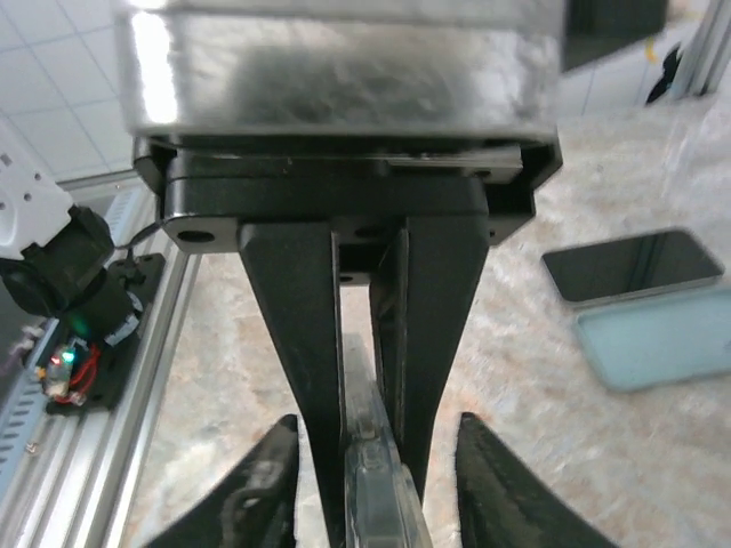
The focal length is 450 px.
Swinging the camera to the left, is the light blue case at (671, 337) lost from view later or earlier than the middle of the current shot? earlier
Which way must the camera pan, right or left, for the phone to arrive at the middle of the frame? right
